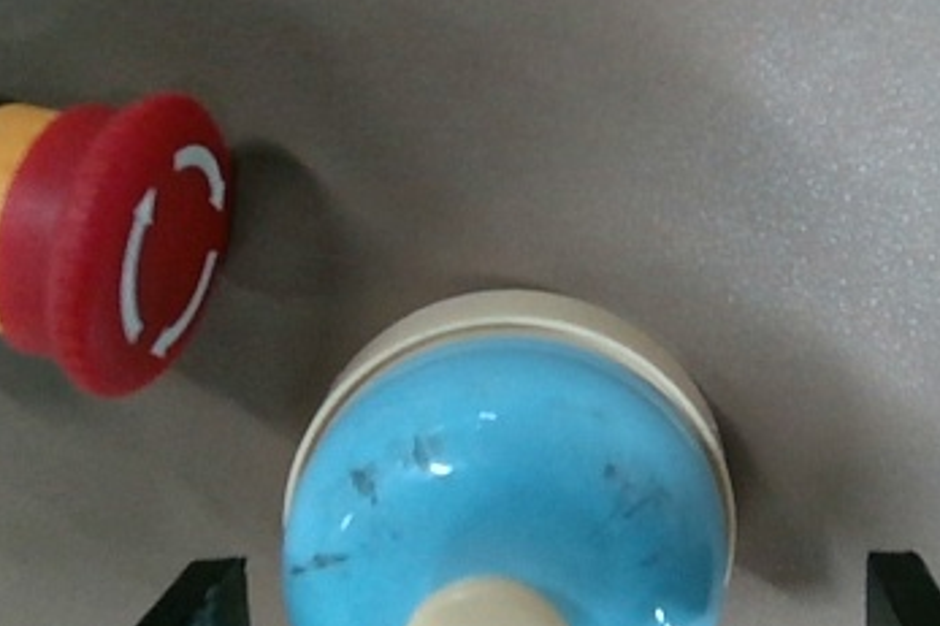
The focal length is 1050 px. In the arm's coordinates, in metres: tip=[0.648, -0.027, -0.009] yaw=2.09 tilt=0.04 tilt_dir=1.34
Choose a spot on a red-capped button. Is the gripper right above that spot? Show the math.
Red-capped button: at (112, 242)
Spot straight below the gripper: (557, 576)
Offset right in the image ≈ -0.049 m
Offset up in the image ≈ 0.061 m
Image right, in the arm's axes = (cos(yaw), sin(yaw)) = (cos(2.09), sin(2.09)) = (-0.496, 0.868)
Image up, in the arm's axes = (-sin(yaw), cos(yaw)) = (-0.868, -0.496)
Move = offset right × image right + offset up × image up = -0.049 × (-0.496, 0.868) + 0.061 × (-0.868, -0.496) = (-0.029, -0.073) m
Goal = tip + move = (0.648, -0.027) + (-0.029, -0.073) = (0.619, -0.100) m
Length of the move = √((-0.029)² + (-0.073)²) = 0.079 m
Lined up (within 0.02 m)? 0.079 ≥ 0.02, so no
